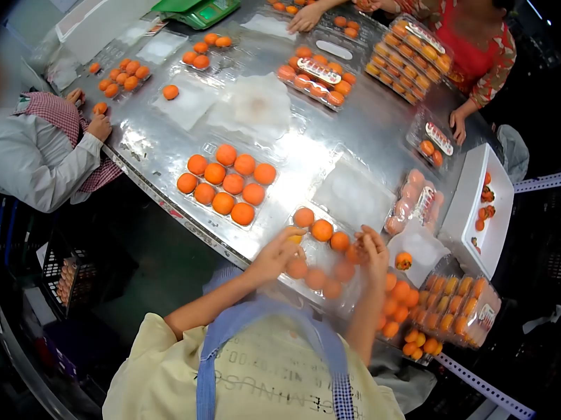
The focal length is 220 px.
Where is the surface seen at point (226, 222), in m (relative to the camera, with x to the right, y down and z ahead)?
(-0.128, 0.031, 0.509)

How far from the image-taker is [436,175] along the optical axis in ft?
1.917

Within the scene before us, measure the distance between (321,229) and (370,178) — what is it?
0.186 m

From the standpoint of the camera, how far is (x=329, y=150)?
0.558 m

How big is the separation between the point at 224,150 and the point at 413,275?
0.605 meters

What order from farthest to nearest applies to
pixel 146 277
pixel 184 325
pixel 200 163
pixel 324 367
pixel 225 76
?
pixel 146 277
pixel 225 76
pixel 200 163
pixel 184 325
pixel 324 367

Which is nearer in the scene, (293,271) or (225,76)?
(293,271)

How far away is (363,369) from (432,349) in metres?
0.446

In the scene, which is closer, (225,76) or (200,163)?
(200,163)

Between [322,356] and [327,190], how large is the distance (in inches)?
15.33

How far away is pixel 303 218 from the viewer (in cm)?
50.6

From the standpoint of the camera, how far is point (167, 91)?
1.639 feet

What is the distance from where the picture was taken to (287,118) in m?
0.544

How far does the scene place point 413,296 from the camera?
480 millimetres

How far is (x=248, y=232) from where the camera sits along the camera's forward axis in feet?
1.666

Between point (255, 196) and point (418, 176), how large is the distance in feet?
1.486

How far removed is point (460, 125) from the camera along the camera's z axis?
568mm

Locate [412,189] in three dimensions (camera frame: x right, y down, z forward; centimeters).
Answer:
(36.6, -5.6, 51.8)

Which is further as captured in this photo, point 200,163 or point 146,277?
point 146,277

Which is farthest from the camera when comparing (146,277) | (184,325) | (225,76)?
(146,277)

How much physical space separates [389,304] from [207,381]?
1.635 feet

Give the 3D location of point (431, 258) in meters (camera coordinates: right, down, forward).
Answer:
(0.432, 0.139, 0.496)

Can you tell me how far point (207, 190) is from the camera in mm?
485
